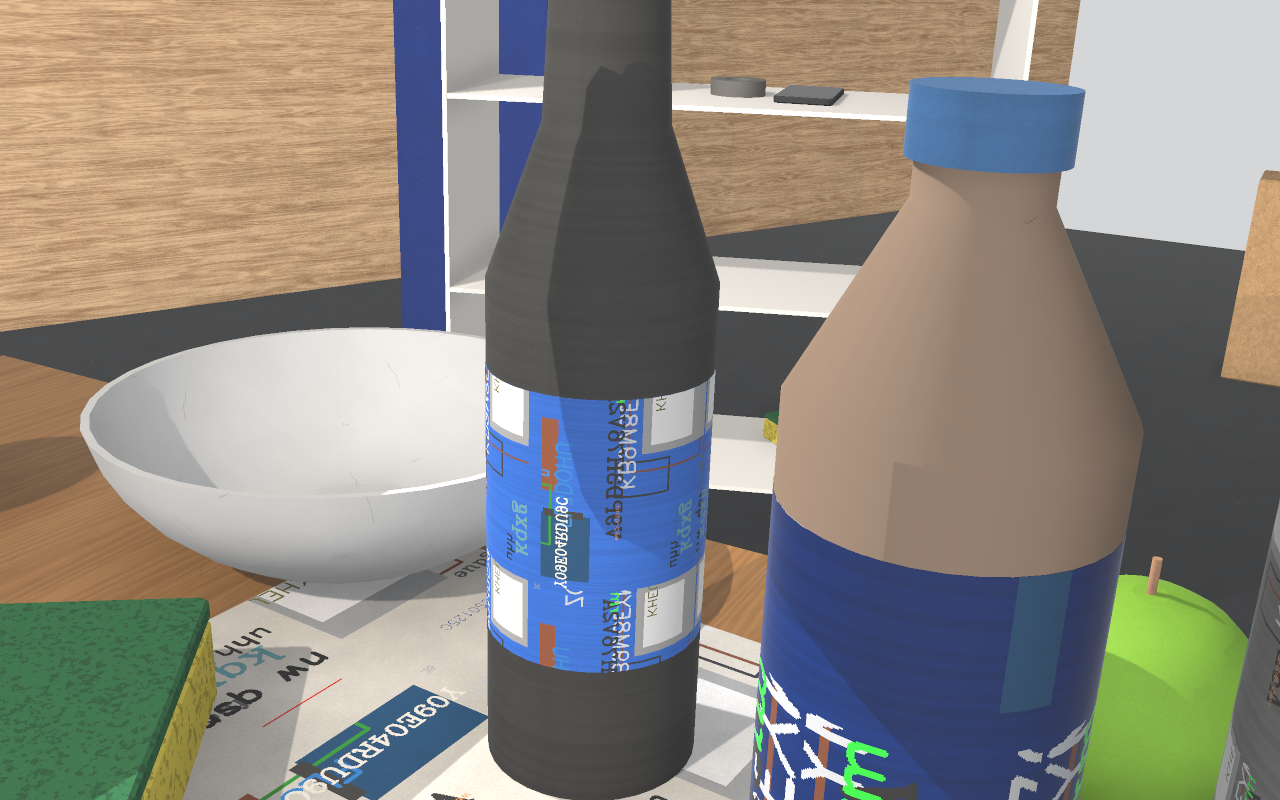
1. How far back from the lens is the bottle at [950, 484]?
21.4cm
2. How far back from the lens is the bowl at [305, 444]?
53.9cm
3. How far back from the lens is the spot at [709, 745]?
36.9cm
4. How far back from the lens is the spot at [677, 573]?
33.0cm
